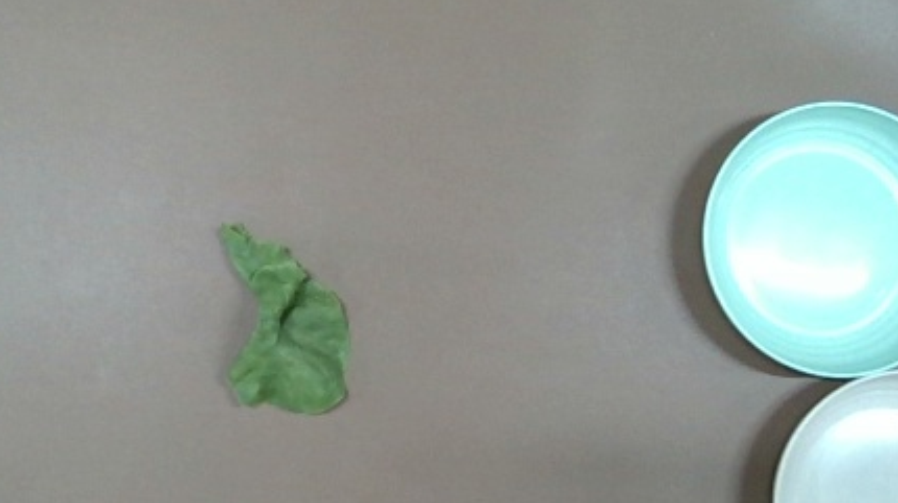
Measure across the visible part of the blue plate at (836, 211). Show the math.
Real size ≈ 19.9 cm
Opposite edges: (839, 103), (839, 376)
Size in the image = 376 - 103 = 273 px
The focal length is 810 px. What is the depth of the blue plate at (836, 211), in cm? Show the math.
Depth = focal length × real size / size in the image = 810 × 19.9 / 273 = 59.0 cm
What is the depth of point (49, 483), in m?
0.575
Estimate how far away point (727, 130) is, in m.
0.601
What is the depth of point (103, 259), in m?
0.583
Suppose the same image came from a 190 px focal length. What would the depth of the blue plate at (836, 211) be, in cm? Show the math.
Depth = focal length × real size / size in the image = 190 × 19.9 / 273 = 13.8 cm
